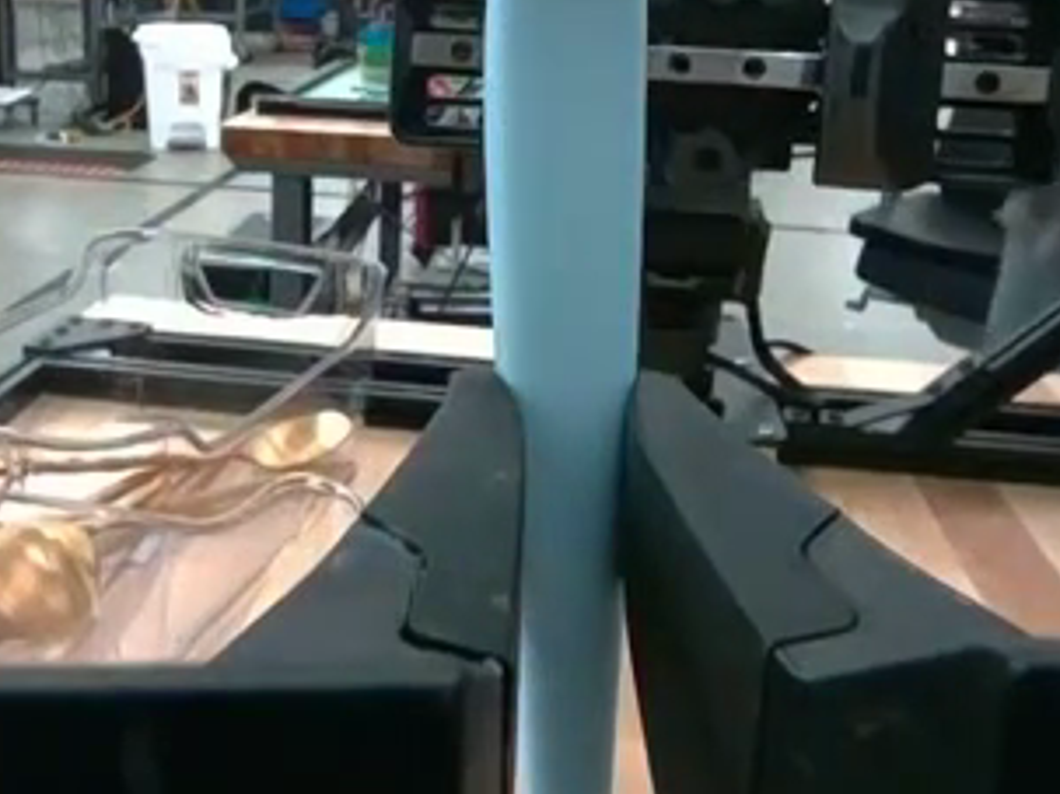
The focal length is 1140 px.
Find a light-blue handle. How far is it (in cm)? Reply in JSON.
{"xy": [564, 40], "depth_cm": 9.2}
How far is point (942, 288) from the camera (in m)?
2.175
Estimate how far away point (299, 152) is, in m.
1.684
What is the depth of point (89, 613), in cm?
45.4
